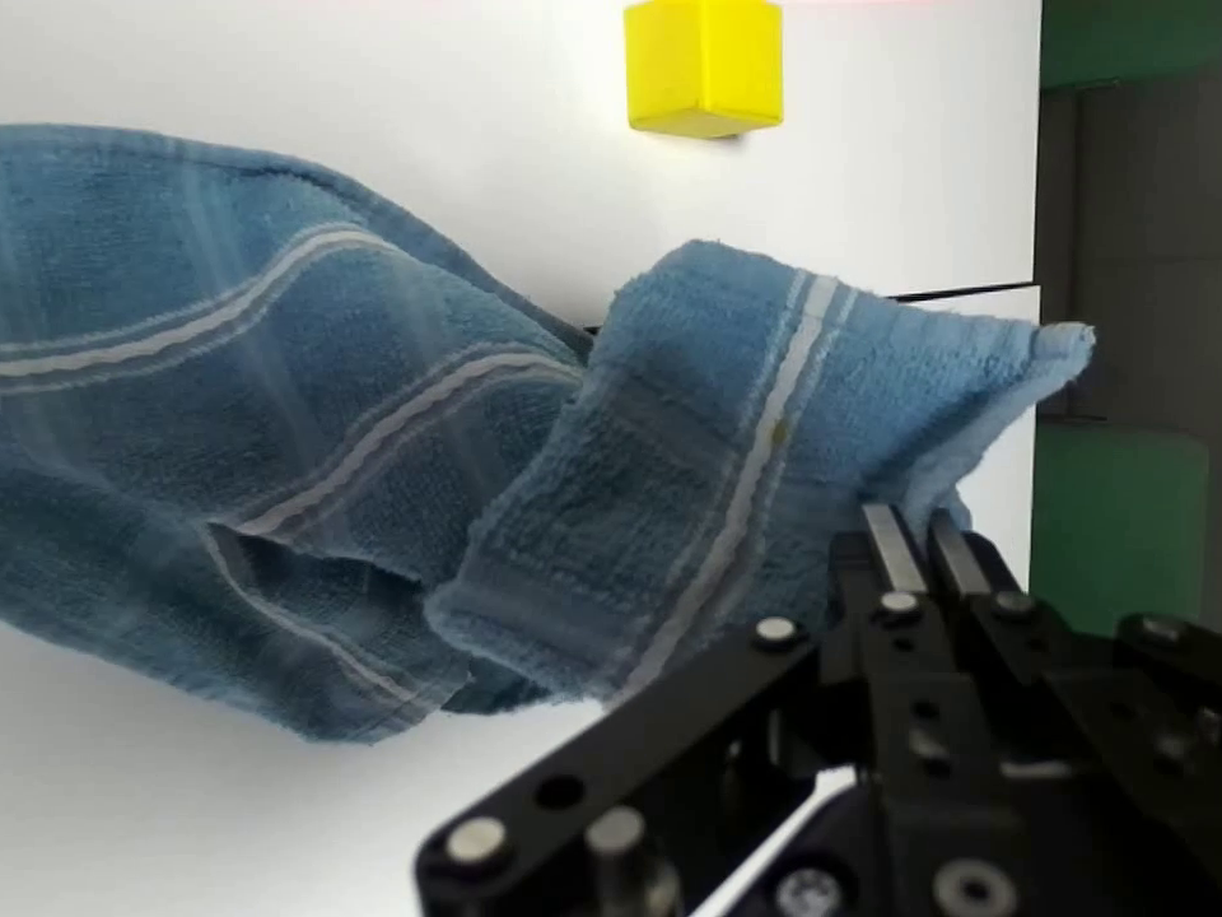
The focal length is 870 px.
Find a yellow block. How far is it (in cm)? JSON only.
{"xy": [703, 71], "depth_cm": 34.5}
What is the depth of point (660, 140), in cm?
39.4
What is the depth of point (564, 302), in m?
0.367
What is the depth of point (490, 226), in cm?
33.8
